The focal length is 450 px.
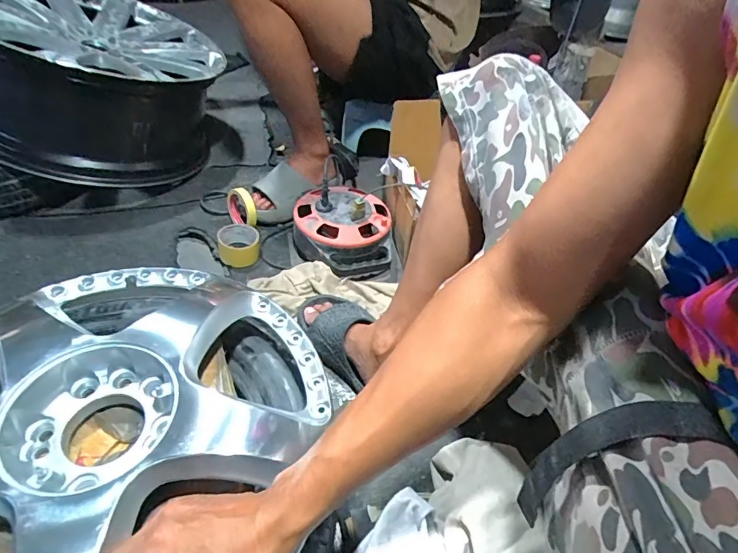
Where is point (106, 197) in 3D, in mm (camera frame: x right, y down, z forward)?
(-612, -184, 1045)

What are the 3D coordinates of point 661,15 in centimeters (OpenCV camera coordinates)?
(14.0, -12.5, 21.4)

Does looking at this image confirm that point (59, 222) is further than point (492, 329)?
Yes

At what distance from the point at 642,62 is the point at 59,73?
3.188ft

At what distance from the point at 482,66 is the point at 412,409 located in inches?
15.35

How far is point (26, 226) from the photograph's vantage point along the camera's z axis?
3.257 ft

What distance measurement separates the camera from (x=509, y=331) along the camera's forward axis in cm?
32.3

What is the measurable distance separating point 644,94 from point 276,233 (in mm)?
870

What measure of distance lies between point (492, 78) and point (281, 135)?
95.4 cm

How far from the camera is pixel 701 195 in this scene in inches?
8.83

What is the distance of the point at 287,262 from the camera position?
0.971 metres

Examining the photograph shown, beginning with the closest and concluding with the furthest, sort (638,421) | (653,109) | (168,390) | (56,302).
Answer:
(653,109), (638,421), (168,390), (56,302)

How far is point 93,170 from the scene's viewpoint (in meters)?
0.987

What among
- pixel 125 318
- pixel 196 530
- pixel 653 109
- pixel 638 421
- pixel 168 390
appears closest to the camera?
pixel 653 109

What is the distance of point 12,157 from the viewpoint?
92.3 centimetres

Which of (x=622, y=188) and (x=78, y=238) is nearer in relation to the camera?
(x=622, y=188)

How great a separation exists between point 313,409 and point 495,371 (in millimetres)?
225

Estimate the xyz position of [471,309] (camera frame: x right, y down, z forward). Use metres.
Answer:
(0.074, 0.024, 0.326)

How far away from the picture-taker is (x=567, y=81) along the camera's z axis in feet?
3.387

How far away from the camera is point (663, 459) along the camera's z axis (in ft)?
0.747

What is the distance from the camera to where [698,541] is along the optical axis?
0.194 metres

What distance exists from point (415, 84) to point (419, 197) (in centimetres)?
41.9

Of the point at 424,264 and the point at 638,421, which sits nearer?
the point at 638,421
